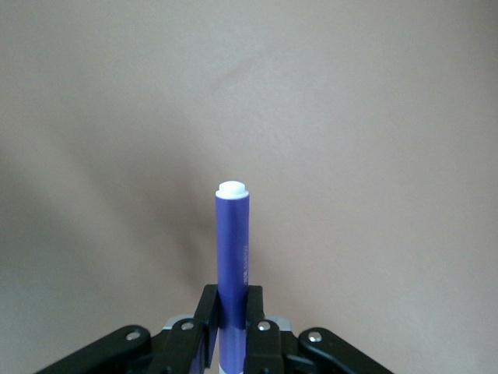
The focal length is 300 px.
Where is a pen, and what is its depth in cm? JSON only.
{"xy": [232, 249], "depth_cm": 13.9}
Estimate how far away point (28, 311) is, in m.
0.312
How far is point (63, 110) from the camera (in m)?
0.279
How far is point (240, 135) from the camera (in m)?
0.296
